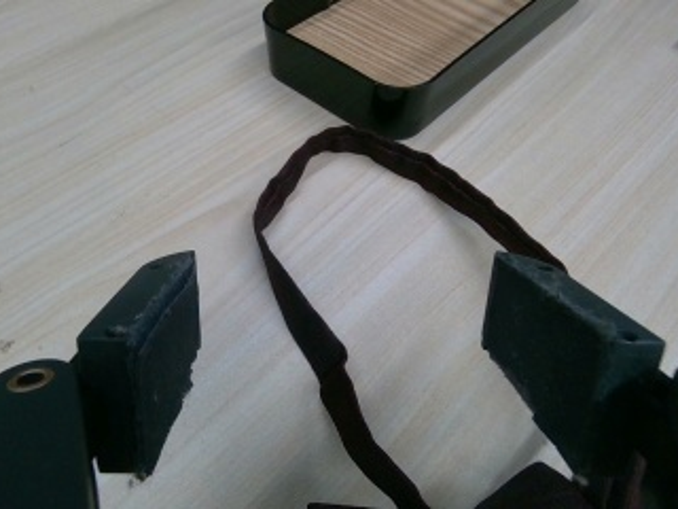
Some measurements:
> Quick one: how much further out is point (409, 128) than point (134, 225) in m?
0.029 m
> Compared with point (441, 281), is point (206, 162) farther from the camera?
yes
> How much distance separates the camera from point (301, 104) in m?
0.232 m
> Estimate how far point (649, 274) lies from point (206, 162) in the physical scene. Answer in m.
0.189 m
